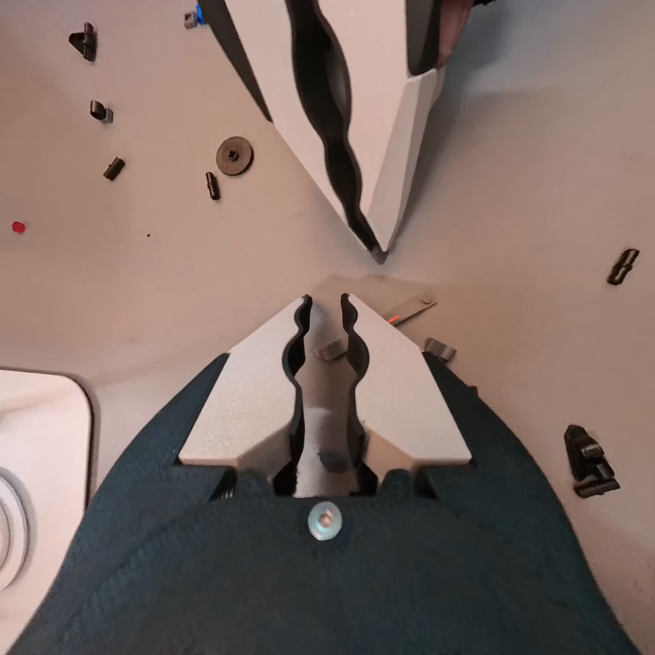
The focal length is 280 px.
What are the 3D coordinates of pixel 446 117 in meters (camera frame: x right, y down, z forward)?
(0.063, -0.110, 0.147)

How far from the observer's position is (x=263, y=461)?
67 millimetres

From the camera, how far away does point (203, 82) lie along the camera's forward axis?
17.9 centimetres

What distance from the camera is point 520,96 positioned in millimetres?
139

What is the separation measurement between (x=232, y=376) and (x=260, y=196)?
127mm

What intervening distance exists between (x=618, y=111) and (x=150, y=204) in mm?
260

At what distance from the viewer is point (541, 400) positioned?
134 mm

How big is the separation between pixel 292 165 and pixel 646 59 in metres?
0.174

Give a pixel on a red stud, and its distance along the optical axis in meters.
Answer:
[18,227], 0.207 meters

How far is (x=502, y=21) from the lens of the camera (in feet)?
0.466

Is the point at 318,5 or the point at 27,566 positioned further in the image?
the point at 27,566

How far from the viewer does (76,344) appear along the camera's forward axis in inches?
7.69

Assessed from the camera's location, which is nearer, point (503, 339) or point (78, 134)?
point (503, 339)

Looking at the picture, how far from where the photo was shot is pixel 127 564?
0.044 metres

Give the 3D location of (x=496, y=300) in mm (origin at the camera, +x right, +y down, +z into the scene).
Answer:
(85, -13, 139)

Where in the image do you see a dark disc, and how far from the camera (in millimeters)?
[234,160], 170 millimeters

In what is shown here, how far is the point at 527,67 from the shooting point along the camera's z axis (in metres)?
0.139

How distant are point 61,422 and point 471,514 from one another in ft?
0.831

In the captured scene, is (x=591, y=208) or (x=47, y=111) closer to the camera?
(x=591, y=208)
